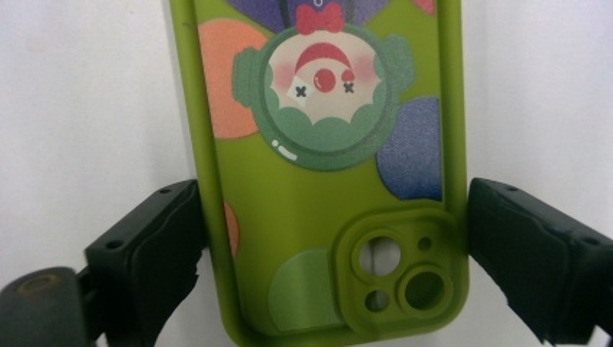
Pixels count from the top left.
Q: Which is the far one, the spot at pixel 593,78 or the spot at pixel 502,253? Use a full sentence.
A: Between the spot at pixel 593,78 and the spot at pixel 502,253, the one lying at greater depth is the spot at pixel 593,78.
Q: distance from camera to the spot at pixel 299,291? (in m) No need to be exact. Use a full sentence.
A: The estimated depth of the spot at pixel 299,291 from the camera is 0.08 m.
Q: Estimate the distance from the camera to the spot at pixel 285,323. (in m) No need to be exact. Use a full sentence.
A: Measured from the camera, the spot at pixel 285,323 is 0.08 m away.
Q: The spot at pixel 35,64 closer than 0.2 m to the lens? Return a boolean.
A: True
Q: does the spot at pixel 259,331 exceed 0.05 m in distance from the camera
Return a boolean.
A: True
Q: If I'm looking through this camera, how far away is the spot at pixel 19,87? (in m) No need to be exact. Use a full sentence.
A: Looking through the camera, the spot at pixel 19,87 is about 0.09 m away.
Q: need distance the spot at pixel 259,331 to the spot at pixel 35,64
(in m) No need to be exact. Use a full sentence.
A: The vector from the spot at pixel 259,331 to the spot at pixel 35,64 has a length of 0.10 m.
